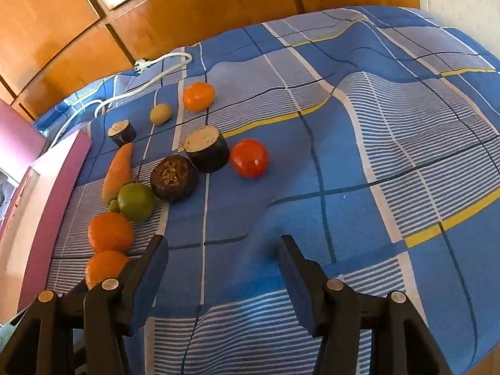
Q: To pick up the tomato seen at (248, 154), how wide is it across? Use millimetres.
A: Best guess: 30 millimetres.
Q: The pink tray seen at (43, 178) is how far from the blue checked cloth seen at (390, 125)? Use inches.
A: That's roughly 20.2 inches.
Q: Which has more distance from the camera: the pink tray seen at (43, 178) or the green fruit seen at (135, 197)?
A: Farther: the pink tray
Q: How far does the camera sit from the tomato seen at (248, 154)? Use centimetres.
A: Somewhere near 16.8 centimetres.
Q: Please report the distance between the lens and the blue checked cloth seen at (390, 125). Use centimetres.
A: It's about 15.2 centimetres away.
